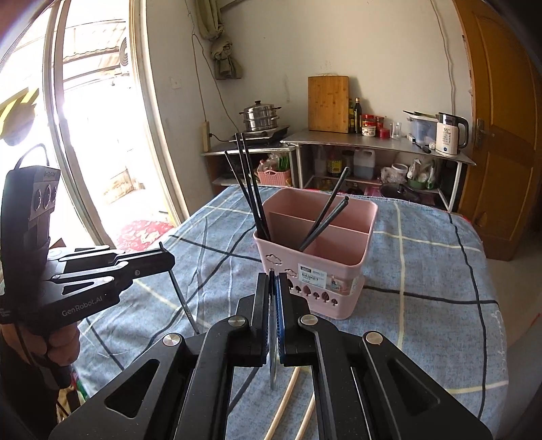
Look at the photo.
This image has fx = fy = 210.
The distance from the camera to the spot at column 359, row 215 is 26.6 cm.
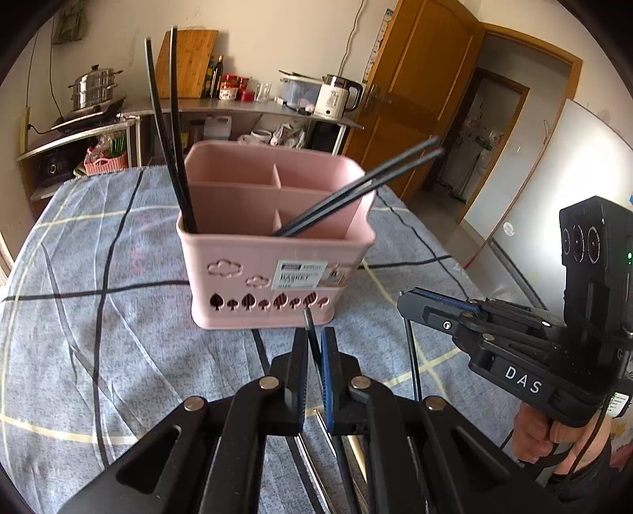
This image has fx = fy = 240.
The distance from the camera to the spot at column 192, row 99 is 91.8 cm.
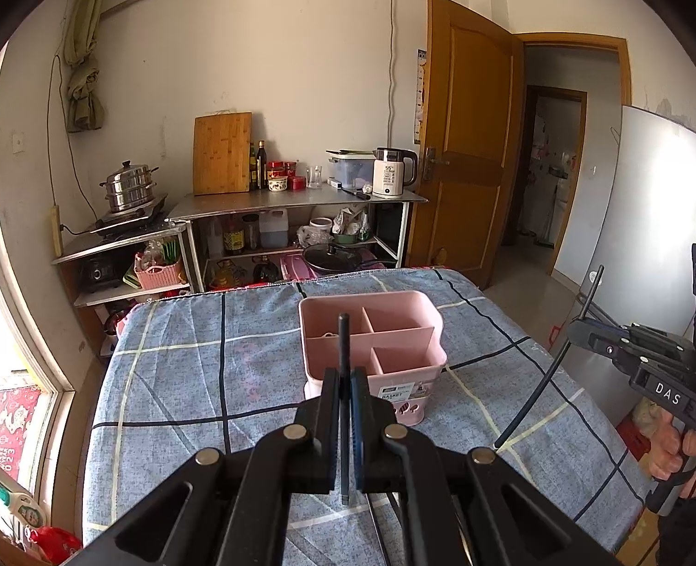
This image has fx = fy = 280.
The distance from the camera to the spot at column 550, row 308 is 192.2 cm.
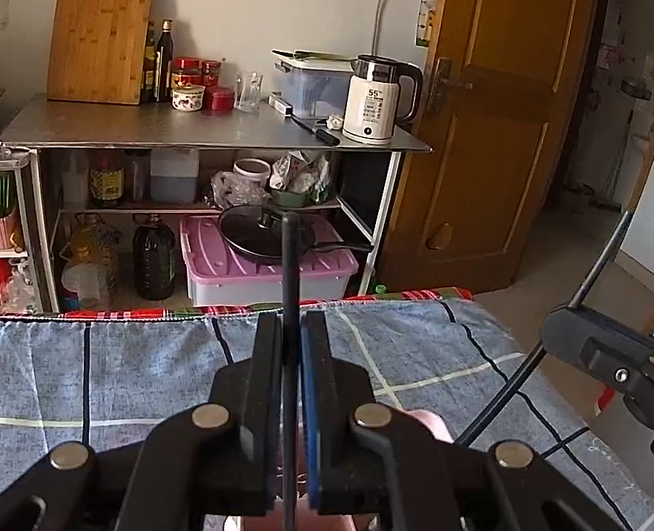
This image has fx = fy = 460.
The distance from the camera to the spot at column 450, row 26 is 124.9 cm.
